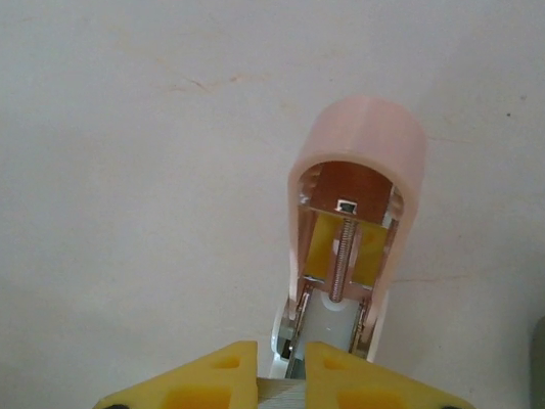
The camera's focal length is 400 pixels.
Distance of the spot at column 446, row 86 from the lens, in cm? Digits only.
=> 13.0
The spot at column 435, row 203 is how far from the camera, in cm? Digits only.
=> 12.4
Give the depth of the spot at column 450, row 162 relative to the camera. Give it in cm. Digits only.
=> 12.6
